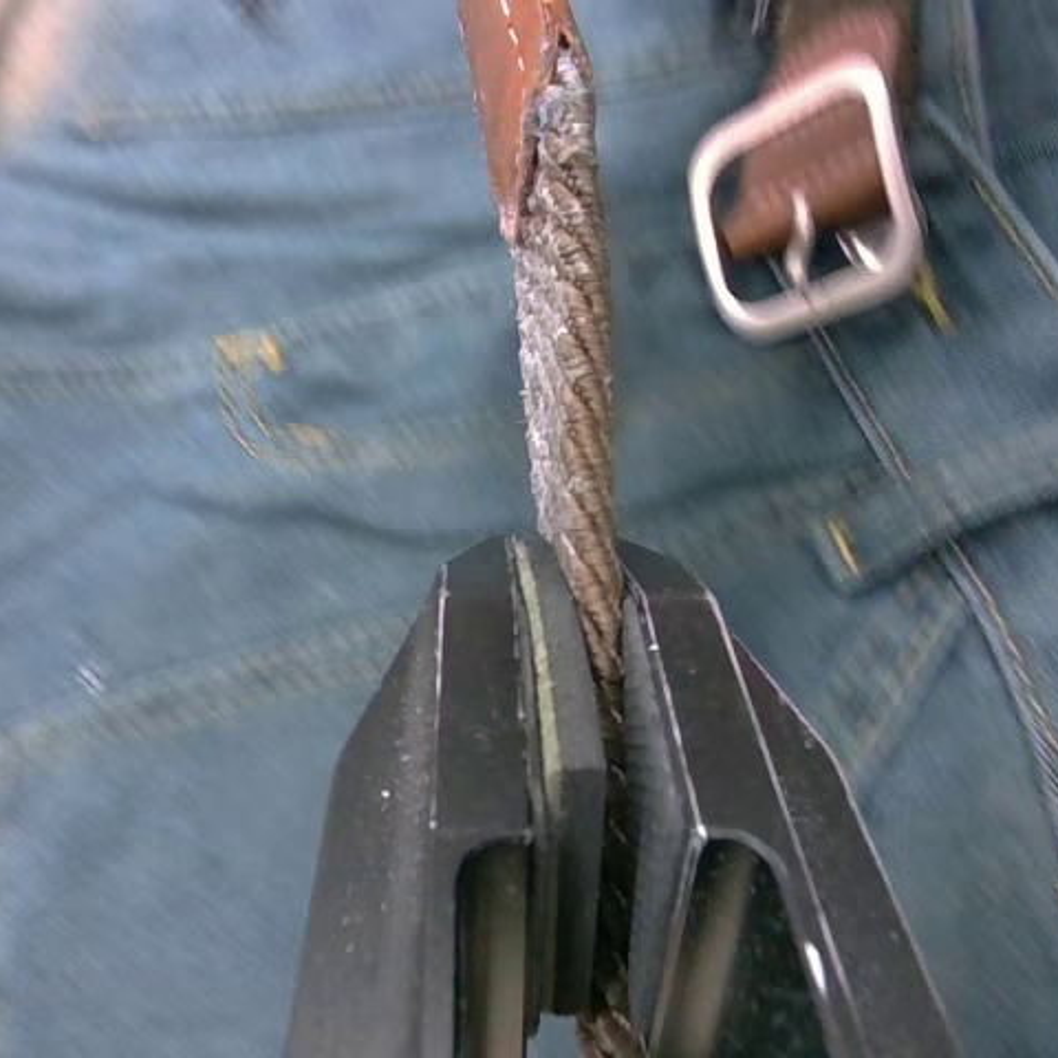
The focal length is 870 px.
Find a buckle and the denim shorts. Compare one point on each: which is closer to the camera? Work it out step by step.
Buckle: pixel (887, 254), depth ≈ 17.2 cm
Denim shorts: pixel (173, 408), depth ≈ 23.4 cm
Depths: 17.2 < 23.4
Answer: buckle
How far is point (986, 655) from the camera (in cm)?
15.2
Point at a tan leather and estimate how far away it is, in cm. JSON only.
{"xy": [514, 38], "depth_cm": 10.3}
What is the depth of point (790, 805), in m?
0.061
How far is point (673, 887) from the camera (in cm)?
6.0
